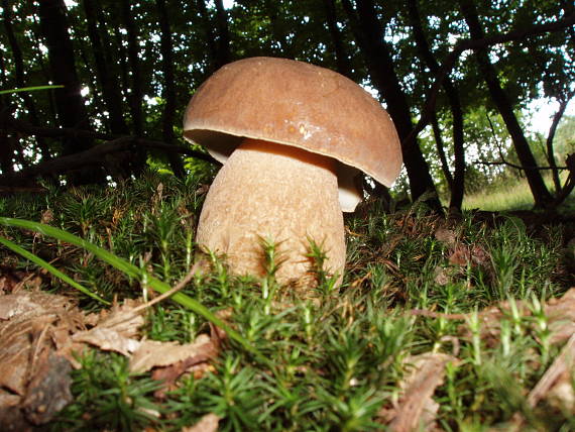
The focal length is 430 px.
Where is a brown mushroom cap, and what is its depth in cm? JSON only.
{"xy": [295, 116], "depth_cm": 22.3}
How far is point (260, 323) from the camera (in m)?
0.165
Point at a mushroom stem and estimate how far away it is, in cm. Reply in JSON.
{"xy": [274, 210], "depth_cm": 25.1}
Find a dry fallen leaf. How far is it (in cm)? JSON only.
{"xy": [170, 353], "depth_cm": 16.6}
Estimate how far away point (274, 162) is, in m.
0.264
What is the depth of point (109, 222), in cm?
27.6
